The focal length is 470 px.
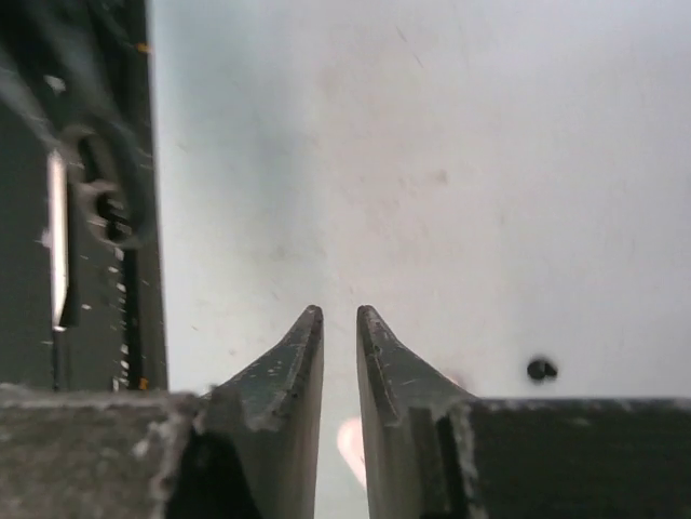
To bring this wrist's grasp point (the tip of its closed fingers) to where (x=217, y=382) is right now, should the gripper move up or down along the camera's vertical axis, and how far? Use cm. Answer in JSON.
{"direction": "down", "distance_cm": 8.9}

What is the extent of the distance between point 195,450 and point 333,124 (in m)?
0.435

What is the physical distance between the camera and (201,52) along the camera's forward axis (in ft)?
1.459

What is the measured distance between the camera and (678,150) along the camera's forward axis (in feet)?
1.550

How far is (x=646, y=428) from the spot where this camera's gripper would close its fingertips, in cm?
11.9

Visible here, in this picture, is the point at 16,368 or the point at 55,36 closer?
the point at 55,36

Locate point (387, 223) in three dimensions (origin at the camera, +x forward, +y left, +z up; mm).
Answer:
(436, -39, 34)

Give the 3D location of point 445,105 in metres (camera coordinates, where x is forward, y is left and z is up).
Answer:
(0.458, -0.098, 0.151)

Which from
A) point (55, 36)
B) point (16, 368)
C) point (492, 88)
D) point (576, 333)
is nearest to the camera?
point (55, 36)

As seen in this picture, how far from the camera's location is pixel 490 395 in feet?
1.378

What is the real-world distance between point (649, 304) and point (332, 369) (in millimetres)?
311

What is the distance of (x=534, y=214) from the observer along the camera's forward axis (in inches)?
17.69

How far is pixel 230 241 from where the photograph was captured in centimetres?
42.2

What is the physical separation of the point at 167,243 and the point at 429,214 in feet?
0.793

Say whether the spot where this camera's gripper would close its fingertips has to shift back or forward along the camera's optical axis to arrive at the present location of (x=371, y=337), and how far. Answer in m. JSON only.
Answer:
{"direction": "back", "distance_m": 0.036}

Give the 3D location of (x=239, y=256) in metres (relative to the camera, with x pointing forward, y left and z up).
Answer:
(0.420, 0.096, 0.002)

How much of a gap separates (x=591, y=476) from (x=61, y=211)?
0.469 metres

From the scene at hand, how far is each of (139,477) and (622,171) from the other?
1.742 ft

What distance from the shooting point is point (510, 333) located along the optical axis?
431 mm

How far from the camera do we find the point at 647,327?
1.453 ft

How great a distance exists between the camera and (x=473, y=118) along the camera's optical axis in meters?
0.458

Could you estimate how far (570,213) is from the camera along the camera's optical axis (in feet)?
1.485

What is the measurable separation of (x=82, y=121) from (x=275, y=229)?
8.04 inches

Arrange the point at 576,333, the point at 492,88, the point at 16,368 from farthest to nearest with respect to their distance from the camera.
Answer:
the point at 492,88
the point at 576,333
the point at 16,368

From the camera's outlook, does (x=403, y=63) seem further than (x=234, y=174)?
Yes

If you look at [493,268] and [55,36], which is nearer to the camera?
[55,36]

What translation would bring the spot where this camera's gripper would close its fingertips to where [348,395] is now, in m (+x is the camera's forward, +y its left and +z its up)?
(0.262, -0.005, -0.102)
